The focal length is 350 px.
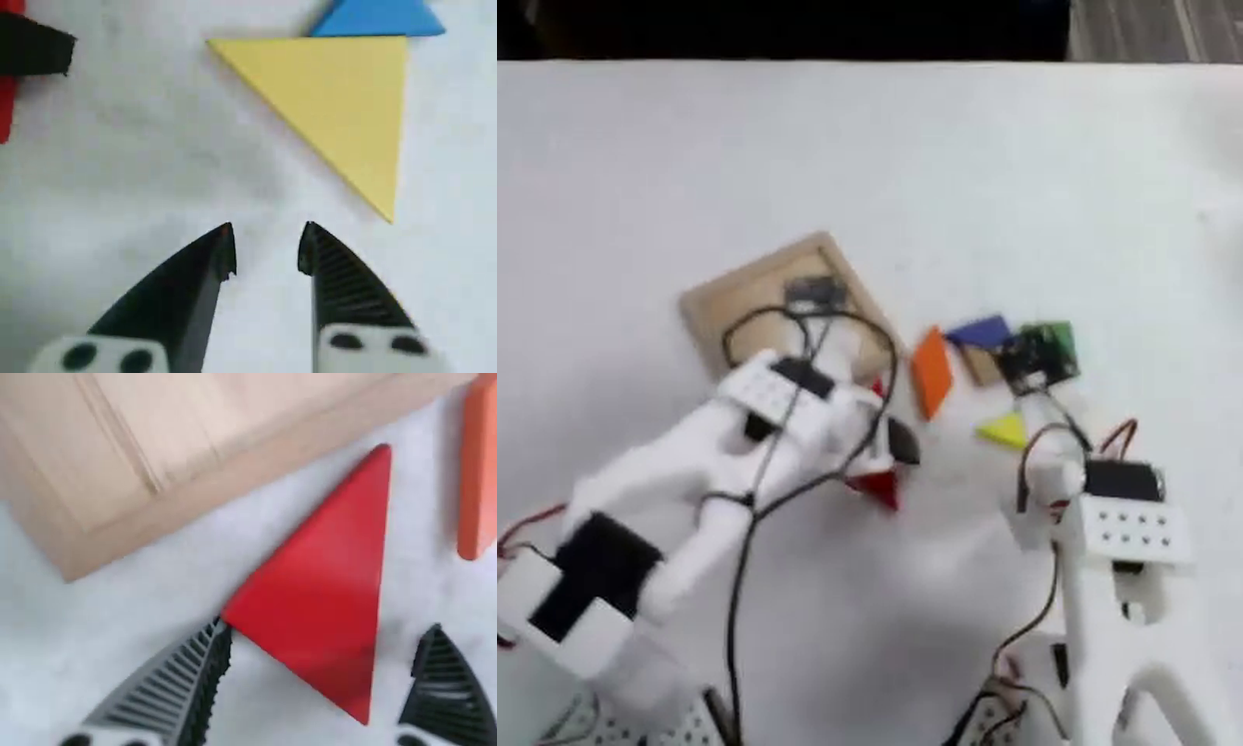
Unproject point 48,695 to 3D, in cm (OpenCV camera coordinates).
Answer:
(-7.5, 5.1, 13.2)

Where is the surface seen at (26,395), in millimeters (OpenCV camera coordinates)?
(-56, -42, 89)

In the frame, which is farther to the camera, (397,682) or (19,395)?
(397,682)

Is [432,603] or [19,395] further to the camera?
[432,603]

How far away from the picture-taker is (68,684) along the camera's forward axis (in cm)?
13.0

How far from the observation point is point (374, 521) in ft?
0.350

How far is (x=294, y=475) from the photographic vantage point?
104mm

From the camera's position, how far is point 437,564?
4.59 inches

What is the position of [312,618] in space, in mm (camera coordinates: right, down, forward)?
(22, 20, 119)

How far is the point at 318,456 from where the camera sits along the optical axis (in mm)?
100

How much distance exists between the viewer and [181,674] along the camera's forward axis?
96mm

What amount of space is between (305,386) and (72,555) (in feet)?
0.268

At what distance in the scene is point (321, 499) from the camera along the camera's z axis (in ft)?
0.352

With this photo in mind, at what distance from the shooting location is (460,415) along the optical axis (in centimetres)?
9.9

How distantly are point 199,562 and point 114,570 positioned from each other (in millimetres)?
27

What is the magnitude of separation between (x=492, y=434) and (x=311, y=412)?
0.165 feet

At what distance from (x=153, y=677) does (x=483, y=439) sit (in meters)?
0.110

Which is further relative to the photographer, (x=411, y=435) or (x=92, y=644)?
(x=92, y=644)

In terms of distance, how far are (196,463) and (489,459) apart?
82 mm

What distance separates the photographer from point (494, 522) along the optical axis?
0.350ft

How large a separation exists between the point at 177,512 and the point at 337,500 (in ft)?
0.154
